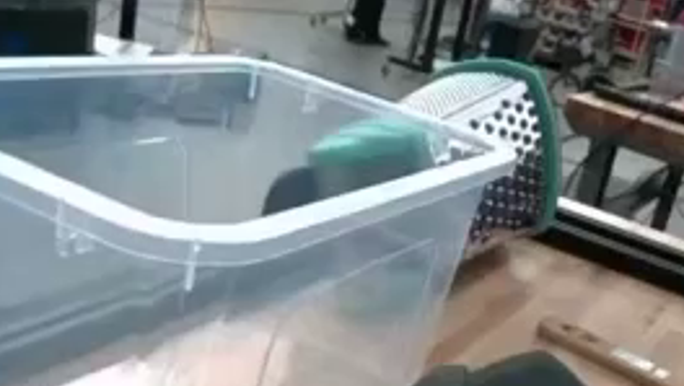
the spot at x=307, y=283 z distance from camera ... 32.0 centimetres
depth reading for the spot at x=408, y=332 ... 42.5 centimetres
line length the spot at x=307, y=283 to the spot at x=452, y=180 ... 8.7 centimetres
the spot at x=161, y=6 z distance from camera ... 387.0 centimetres
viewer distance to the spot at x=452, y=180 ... 36.8 centimetres
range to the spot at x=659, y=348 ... 60.4 centimetres
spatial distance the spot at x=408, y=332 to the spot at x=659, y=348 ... 27.8 centimetres
